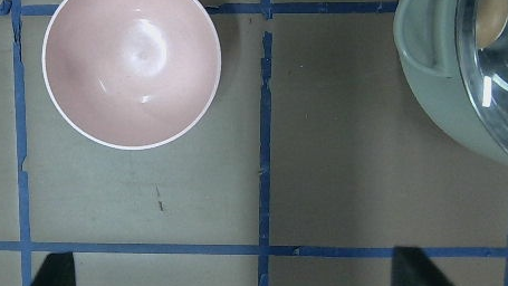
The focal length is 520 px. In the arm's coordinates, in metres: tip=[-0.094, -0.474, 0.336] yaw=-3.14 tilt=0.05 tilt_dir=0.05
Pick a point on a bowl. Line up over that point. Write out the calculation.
Bowl: at (132, 59)
Going straight down, the gripper lands at: (220, 99)
Error right in the picture ≈ -0.084 m
Error up in the picture ≈ 0.039 m
Picture right, in the arm's axes = (cos(yaw), sin(yaw)) = (cos(-3.14), sin(-3.14)) = (-1.000, -0.002)
Picture up, in the arm's axes = (-sin(yaw), cos(yaw)) = (0.002, -1.000)
Move = error right · picture right + error up · picture up = -0.084 · (-1.000, -0.002) + 0.039 · (0.002, -1.000) = (0.084, -0.039) m
New position = tip + move = (-0.094, -0.474) + (0.084, -0.039) = (-0.010, -0.513) m
Length of the move = √(0.084² + (-0.039)²) = 0.093 m
Lined up to begin with (within 0.02 m)? 0.093 ≥ 0.02, so no
